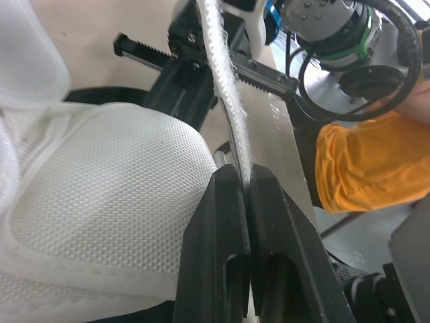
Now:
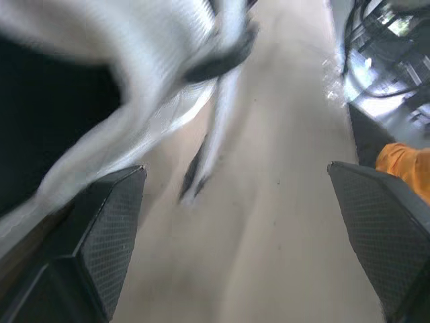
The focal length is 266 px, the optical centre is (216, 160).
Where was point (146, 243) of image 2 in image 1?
out of view
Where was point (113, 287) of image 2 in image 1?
out of view
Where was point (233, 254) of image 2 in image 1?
out of view
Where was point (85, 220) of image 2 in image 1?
on the gripper
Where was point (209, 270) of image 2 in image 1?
out of view
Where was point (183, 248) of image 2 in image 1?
out of view
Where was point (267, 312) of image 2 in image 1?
out of view
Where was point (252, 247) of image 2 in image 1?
out of view
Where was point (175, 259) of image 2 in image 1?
out of view
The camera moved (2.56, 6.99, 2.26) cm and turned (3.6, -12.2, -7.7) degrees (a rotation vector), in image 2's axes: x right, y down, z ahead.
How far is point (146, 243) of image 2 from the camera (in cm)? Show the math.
In image 1: out of view, so can't triangulate
Depth ≈ 8.7 cm
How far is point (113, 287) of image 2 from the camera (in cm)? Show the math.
In image 1: out of view, so can't triangulate
Depth ≈ 6.9 cm
